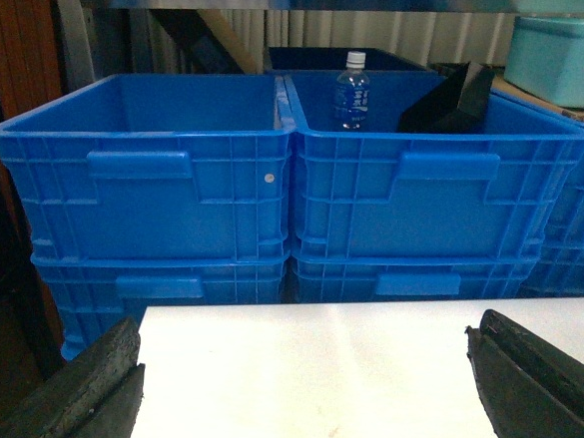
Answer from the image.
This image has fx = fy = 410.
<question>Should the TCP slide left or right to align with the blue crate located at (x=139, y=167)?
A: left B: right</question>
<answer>A</answer>
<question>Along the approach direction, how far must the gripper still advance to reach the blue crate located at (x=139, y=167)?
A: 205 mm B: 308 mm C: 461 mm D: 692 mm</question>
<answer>B</answer>
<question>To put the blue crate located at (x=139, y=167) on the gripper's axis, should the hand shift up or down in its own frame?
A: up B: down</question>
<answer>B</answer>
